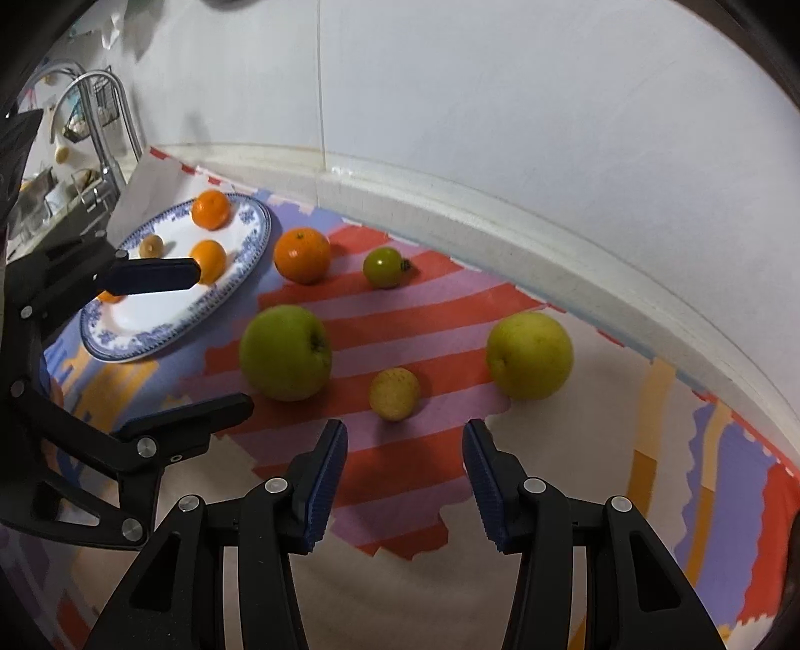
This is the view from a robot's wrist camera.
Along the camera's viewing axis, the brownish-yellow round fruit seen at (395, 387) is 15.1 centimetres out.
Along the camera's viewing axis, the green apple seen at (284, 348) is 13.5 centimetres out.
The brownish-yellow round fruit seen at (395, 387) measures 2.6 centimetres across.
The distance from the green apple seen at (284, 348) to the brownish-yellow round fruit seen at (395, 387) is 5.7 centimetres.
